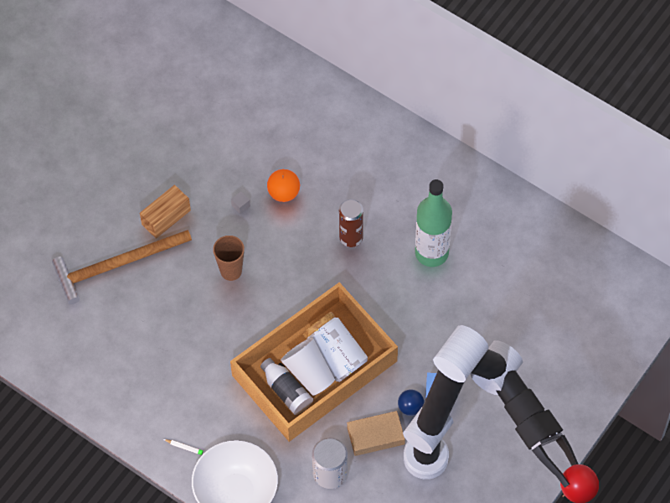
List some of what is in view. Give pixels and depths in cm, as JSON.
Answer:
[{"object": "ball", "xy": [410, 401], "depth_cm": 454.7}]

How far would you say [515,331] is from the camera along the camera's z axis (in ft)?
15.36

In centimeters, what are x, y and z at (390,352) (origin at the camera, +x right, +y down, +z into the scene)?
(11.9, 21.6, 458.1)

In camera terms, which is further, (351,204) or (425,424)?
(351,204)

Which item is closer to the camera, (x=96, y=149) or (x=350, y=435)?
(x=350, y=435)

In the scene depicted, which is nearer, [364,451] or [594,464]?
[364,451]

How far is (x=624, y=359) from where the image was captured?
464.9cm

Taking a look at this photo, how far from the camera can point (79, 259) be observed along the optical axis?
4775 millimetres

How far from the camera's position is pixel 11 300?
4.73 m

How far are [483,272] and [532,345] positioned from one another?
0.673 feet

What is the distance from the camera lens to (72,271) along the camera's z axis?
4761 millimetres

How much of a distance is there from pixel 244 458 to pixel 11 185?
0.87 m

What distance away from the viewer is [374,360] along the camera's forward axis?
14.993ft

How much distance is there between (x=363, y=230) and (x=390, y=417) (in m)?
0.45

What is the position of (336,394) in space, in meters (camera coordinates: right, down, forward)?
(0.003, 0.303, 4.545)

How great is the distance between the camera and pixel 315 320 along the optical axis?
15.405 feet

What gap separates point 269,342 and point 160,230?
38.4 centimetres

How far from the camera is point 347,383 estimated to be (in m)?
4.55
